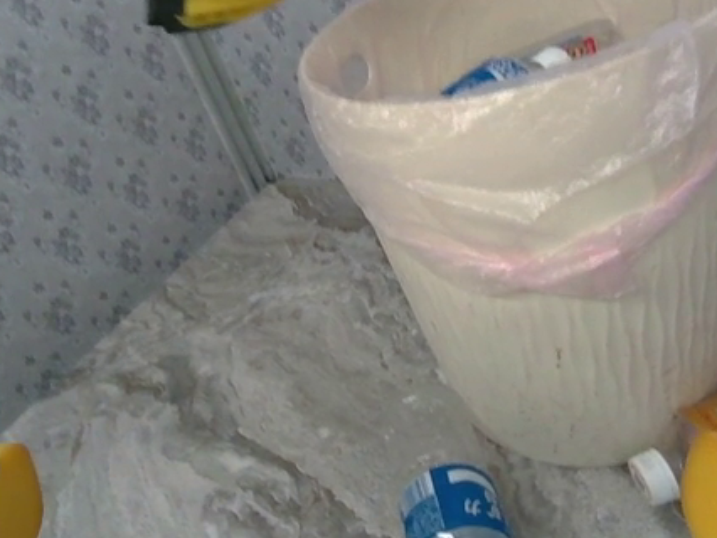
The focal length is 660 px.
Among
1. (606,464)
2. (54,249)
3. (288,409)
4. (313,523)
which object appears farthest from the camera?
(54,249)

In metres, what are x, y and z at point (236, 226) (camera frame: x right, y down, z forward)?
(-0.167, -0.060, 0.898)

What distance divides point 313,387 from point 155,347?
0.738ft

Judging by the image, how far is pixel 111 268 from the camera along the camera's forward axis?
84.7cm

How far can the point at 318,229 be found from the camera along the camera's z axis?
82.0 centimetres

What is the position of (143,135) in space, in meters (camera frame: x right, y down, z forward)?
(-0.284, -0.178, 0.857)

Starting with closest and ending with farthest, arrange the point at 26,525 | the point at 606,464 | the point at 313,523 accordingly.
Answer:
the point at 26,525
the point at 606,464
the point at 313,523

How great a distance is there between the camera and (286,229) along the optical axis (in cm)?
84.6

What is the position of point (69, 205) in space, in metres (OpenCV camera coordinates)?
(-0.350, -0.077, 0.789)

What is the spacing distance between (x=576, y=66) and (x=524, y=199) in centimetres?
6.3

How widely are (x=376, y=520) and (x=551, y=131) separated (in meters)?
0.33

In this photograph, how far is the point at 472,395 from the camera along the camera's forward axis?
47.1 centimetres

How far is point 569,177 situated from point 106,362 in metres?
0.61

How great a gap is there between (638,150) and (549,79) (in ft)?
0.17

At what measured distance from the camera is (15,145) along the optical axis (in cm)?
72.7

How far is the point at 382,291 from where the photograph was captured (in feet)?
2.25

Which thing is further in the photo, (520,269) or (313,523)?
(313,523)

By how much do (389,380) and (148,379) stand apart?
272 mm

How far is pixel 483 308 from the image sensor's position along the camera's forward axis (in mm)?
377

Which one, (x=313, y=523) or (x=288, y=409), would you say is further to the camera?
(x=288, y=409)

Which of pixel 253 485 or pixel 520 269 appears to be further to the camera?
pixel 253 485

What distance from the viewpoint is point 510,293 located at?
0.36m

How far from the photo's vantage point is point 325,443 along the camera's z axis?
21.84 inches
